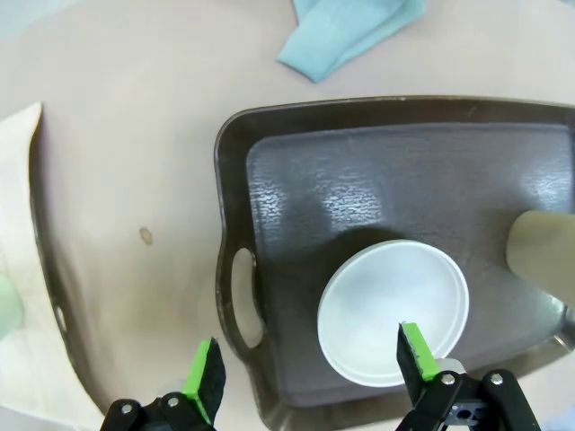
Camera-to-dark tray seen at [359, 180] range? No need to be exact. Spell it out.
Twenty-five centimetres
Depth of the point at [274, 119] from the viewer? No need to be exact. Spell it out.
Twenty-three centimetres
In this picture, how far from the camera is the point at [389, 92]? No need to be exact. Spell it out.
Twenty-four centimetres
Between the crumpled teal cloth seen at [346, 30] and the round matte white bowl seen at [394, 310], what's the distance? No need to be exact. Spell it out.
Twenty-three centimetres
